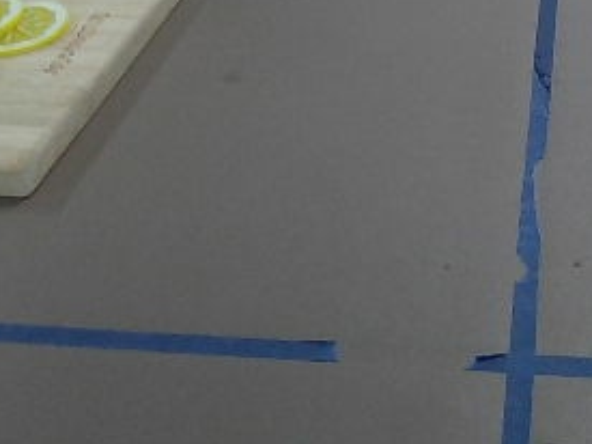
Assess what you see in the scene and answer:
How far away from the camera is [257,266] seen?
0.434 metres

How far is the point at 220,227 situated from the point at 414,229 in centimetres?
8.8

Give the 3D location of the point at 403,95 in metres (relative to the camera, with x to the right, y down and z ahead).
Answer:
(0.057, -0.067, 0.526)

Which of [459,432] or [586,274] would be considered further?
[586,274]

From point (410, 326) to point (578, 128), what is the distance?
0.158m

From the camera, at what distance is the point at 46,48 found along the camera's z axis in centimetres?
57.3

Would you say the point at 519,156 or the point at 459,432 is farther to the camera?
the point at 519,156

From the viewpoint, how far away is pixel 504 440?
0.344 meters

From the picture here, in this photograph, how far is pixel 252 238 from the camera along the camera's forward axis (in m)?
0.448

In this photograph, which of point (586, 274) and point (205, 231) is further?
point (205, 231)

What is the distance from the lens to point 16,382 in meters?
0.399

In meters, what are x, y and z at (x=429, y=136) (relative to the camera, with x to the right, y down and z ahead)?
(0.067, -0.043, 0.493)

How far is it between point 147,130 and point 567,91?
0.220 metres

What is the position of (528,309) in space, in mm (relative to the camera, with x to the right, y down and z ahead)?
(93, 35, 392)

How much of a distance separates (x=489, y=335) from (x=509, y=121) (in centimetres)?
14.9

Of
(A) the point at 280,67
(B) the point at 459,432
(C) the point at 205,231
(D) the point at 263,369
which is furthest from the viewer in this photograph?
(A) the point at 280,67

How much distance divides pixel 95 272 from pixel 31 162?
7.9cm

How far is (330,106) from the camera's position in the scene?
0.525 meters

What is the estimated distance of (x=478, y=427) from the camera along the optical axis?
0.351 meters

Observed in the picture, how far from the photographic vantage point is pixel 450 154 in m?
0.479

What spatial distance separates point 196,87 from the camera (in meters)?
0.555

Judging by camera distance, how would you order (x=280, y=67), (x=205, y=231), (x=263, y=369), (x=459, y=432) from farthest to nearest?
(x=280, y=67), (x=205, y=231), (x=263, y=369), (x=459, y=432)

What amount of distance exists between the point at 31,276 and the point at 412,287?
166 millimetres
